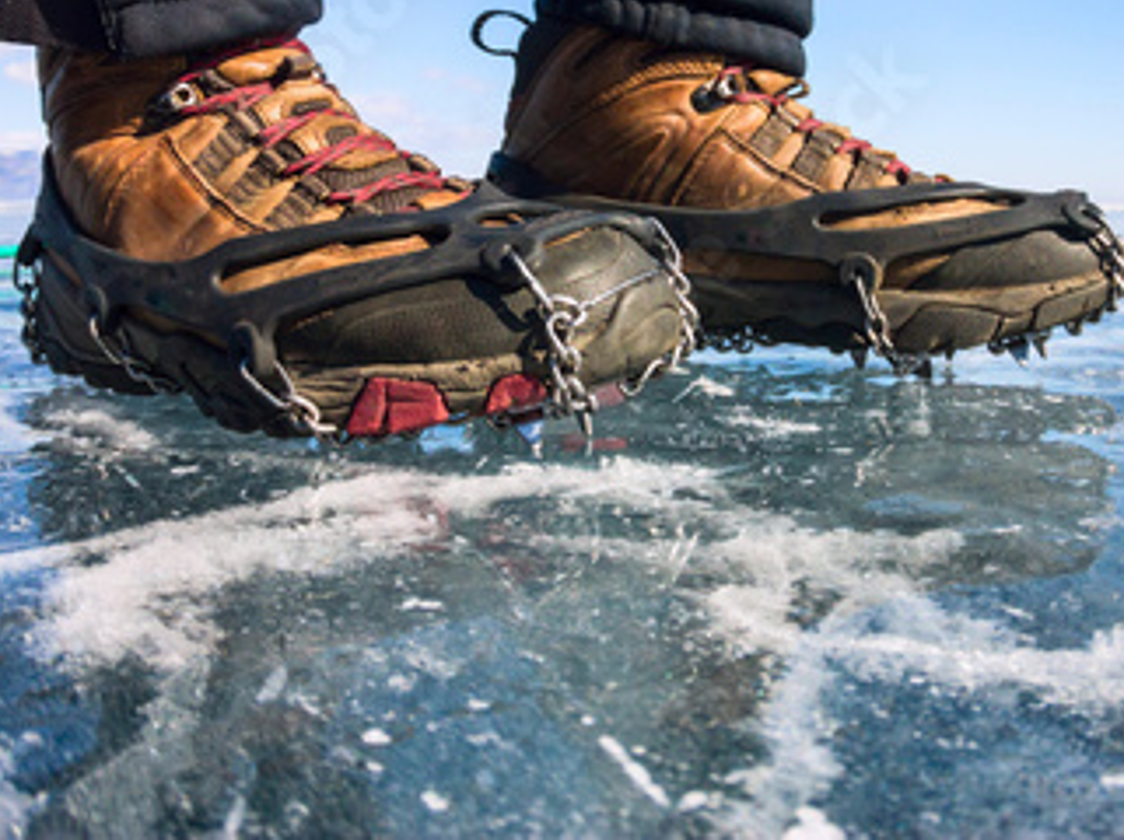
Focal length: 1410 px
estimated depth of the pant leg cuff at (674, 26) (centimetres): 76.5
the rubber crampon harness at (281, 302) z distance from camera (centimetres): 56.0
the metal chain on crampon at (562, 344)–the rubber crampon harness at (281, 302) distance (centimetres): 11.3
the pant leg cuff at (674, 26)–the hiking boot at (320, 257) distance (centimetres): 25.6
